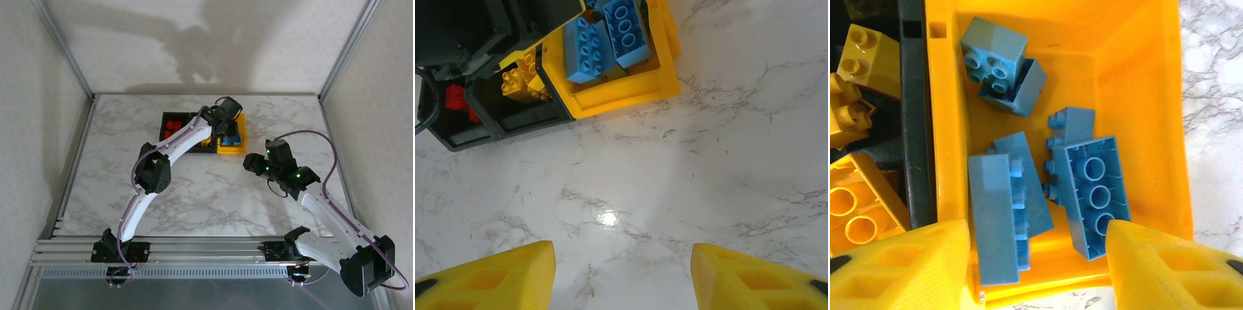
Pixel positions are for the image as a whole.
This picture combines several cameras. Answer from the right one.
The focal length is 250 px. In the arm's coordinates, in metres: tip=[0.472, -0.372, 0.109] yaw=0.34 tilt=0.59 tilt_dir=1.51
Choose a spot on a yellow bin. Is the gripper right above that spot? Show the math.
Yellow bin: pixel (1146, 85)
Going straight down, the gripper lands at: (1020, 212)
Error right in the image ≈ 0.068 m
Error up in the image ≈ 0.069 m
Image right, in the arm's axes = (cos(yaw), sin(yaw)) = (cos(0.34), sin(0.34)) = (0.943, 0.333)
Image up, in the arm's axes = (-sin(yaw), cos(yaw)) = (-0.333, 0.943)
Move = error right × image right + error up × image up = 0.068 × (0.943, 0.333) + 0.069 × (-0.333, 0.943) = (0.041, 0.088) m
New position = tip + move = (0.472, -0.372) + (0.041, 0.088) = (0.513, -0.284) m
Length of the move = √(0.041² + 0.088²) = 0.097 m
Lined up (within 0.02 m)? 0.097 ≥ 0.02, so no
